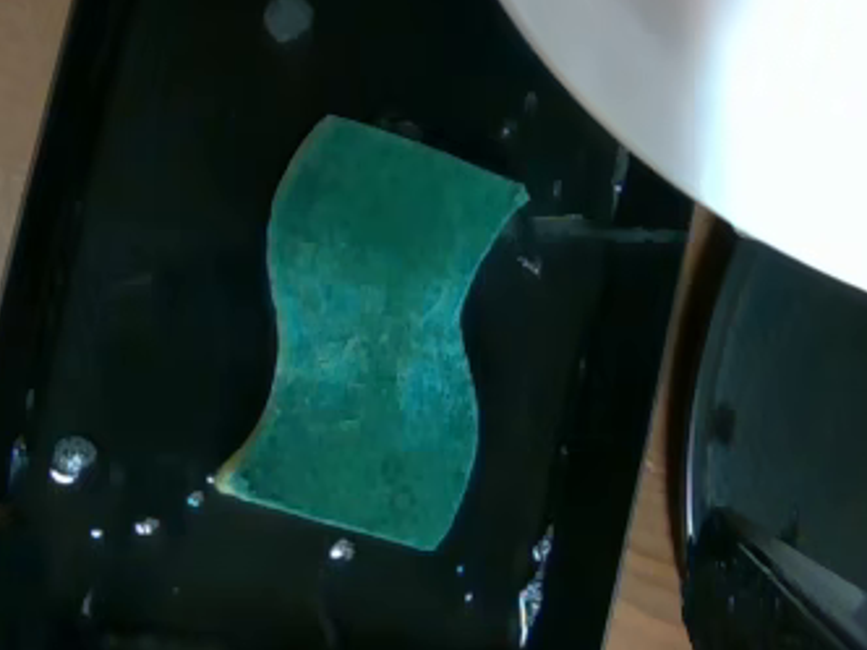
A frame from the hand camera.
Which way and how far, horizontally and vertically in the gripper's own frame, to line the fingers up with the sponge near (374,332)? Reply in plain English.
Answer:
Aligning the claw with the sponge near (374,332) in the gripper's frame takes 4 millimeters right and 57 millimeters down.
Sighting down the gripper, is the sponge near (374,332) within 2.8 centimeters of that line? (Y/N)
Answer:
N
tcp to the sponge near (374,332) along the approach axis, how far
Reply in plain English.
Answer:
The axial distance from the jaws to the sponge near (374,332) is 142 millimeters.
